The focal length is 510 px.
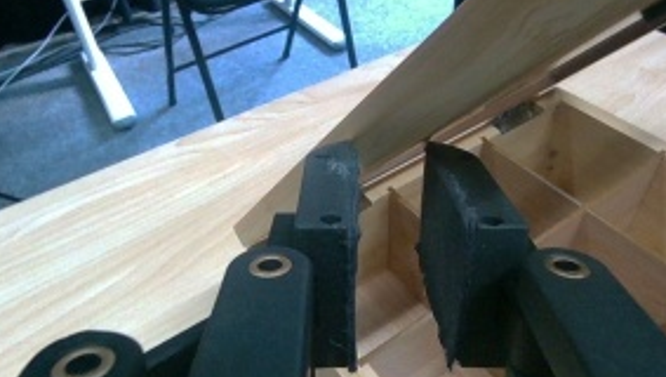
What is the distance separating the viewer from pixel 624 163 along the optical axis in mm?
302

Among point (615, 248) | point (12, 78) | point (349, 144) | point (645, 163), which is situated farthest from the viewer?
point (12, 78)

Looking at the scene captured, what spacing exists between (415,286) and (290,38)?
145.0 centimetres

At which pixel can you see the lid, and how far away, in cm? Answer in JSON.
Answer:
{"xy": [570, 3], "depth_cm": 6.8}

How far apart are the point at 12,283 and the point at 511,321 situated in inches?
13.60

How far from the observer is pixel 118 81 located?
1.668 metres

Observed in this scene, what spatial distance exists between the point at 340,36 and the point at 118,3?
0.852m

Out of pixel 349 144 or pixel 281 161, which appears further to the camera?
pixel 281 161

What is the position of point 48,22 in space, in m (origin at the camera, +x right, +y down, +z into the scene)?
(-1.037, -0.606, 1.836)

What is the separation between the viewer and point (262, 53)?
1738 millimetres

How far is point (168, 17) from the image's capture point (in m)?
1.221

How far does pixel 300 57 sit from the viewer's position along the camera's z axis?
169.9 cm

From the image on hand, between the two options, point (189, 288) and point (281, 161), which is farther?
point (281, 161)

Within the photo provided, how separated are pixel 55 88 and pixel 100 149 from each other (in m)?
0.420

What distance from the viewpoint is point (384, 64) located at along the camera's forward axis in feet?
1.658

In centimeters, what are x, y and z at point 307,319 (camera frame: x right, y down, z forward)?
(-0.3, 1.6, 6.2)

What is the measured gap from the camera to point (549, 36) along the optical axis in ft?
0.239

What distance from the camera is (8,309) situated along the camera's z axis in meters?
0.316
